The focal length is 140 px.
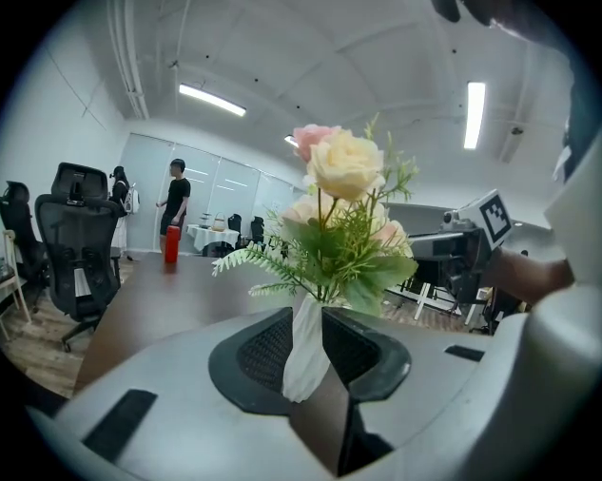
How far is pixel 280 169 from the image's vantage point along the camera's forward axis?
3.912 metres

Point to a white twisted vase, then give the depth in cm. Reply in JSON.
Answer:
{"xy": [303, 349], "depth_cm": 15.3}

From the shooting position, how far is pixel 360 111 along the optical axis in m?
2.262

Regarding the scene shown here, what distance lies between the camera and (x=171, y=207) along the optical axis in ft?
5.682

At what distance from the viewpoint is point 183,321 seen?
28.4 cm

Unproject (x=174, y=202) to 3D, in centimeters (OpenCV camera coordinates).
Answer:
(-192.3, -56.7, 173.5)

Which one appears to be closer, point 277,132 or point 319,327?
point 319,327

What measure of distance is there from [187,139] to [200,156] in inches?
19.46

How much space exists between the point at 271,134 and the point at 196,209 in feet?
9.291

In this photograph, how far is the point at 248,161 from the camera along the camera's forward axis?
10.801 ft

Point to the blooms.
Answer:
[345,165]

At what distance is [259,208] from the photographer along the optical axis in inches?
147.66

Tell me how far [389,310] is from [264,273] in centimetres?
235.1

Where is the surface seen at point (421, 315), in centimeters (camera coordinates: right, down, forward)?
(213.6, 133.8, 191.3)

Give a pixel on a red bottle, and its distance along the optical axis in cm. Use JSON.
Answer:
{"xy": [173, 245], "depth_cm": 58.1}

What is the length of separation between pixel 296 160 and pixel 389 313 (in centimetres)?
464.5

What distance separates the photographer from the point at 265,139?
3.409m

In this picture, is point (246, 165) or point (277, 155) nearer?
point (246, 165)

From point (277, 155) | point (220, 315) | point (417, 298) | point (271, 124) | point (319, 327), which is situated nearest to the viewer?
point (319, 327)

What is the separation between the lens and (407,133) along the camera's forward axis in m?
2.325
